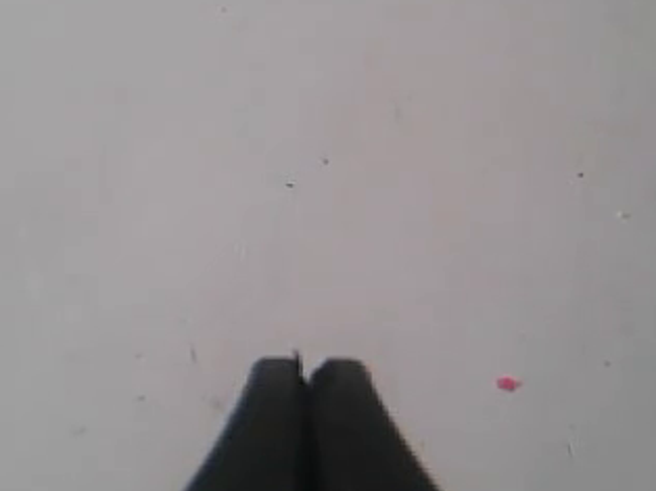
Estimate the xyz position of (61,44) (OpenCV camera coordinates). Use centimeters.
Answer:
(-8.8, -6.6, 33.2)

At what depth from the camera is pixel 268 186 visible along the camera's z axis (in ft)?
0.938

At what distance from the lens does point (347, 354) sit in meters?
0.248

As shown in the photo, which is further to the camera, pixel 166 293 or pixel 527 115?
pixel 527 115

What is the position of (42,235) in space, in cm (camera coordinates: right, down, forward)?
(-7.8, -0.3, 27.9)

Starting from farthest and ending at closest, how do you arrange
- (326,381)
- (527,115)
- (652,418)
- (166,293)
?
(527,115) > (166,293) > (652,418) > (326,381)

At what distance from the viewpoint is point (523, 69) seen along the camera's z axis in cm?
31.2

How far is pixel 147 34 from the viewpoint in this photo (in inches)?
13.11

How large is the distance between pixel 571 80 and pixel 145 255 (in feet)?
0.449

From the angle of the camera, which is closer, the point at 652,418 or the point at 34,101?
the point at 652,418

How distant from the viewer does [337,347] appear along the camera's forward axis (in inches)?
9.85

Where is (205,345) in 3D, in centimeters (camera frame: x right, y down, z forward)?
(-3.0, 2.4, 25.2)

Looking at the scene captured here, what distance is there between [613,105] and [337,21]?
0.300 ft

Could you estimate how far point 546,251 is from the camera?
26.7 cm

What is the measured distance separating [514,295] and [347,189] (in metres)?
0.056

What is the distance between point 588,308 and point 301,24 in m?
0.137

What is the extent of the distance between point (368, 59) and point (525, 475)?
0.144m

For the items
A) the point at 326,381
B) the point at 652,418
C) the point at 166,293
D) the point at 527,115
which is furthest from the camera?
the point at 527,115

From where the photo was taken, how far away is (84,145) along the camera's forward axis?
30.1 centimetres

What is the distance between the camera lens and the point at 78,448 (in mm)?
235

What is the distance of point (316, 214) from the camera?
27.9 centimetres

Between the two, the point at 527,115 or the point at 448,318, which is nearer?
the point at 448,318

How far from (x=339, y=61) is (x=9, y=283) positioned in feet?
0.397
